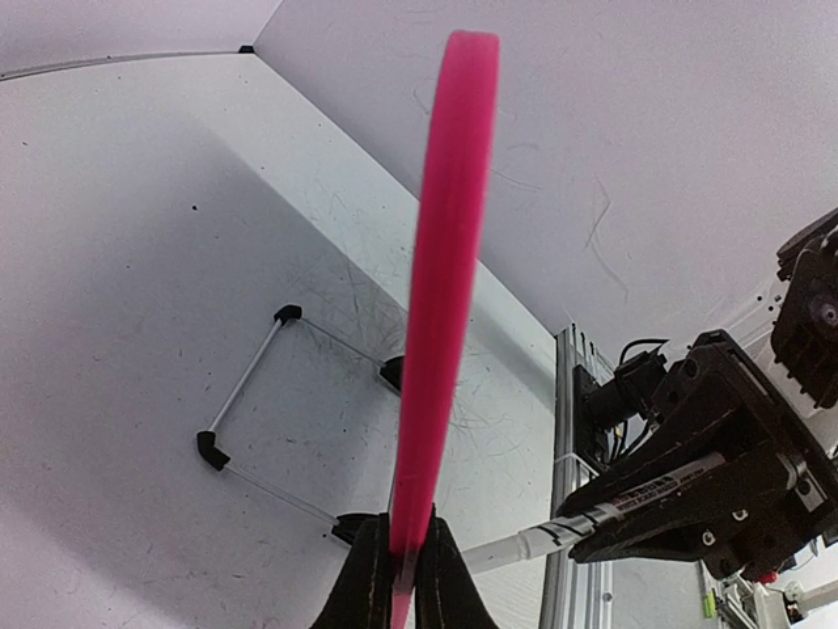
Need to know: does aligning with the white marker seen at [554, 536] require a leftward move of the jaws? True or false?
False

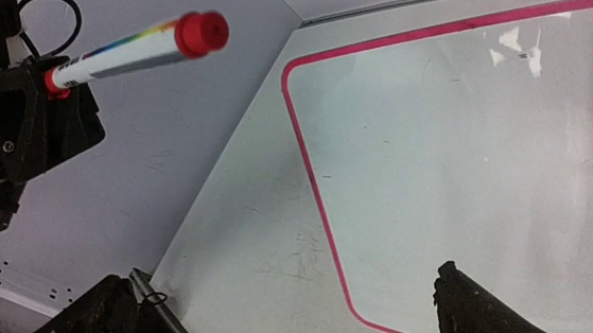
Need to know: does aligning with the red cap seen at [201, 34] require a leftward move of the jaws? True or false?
True

